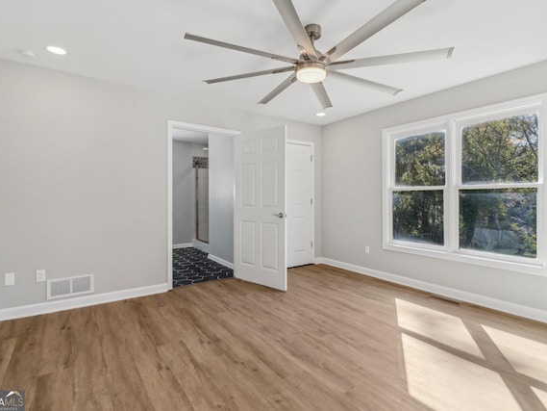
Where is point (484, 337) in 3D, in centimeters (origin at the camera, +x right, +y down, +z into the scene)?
(188, 117, 253)

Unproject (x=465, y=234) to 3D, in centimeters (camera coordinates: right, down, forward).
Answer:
(240, 36, 354)

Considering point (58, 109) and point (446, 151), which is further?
point (446, 151)

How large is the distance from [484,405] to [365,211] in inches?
123

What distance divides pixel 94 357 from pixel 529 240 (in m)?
4.29

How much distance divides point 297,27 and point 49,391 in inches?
108

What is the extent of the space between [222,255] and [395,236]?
2.99 m

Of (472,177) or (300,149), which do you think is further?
(300,149)

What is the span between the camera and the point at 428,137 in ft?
12.8

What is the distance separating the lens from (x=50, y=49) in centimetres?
261

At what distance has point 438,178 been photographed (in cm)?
380

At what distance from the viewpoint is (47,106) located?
3.01 m

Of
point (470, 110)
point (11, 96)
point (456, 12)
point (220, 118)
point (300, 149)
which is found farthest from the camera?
point (300, 149)

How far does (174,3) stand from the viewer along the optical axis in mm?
2009

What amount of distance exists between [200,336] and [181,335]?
0.59 feet

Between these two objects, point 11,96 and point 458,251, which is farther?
point 458,251

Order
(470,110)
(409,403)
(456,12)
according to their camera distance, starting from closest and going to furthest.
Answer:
(409,403) < (456,12) < (470,110)

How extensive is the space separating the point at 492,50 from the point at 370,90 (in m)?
1.25

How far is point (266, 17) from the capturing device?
214cm

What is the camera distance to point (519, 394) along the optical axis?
1.81 m

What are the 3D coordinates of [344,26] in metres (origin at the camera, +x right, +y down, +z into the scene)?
(0.56, -1.42, 2.25)

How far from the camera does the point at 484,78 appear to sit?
326 centimetres

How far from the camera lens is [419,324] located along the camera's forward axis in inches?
109
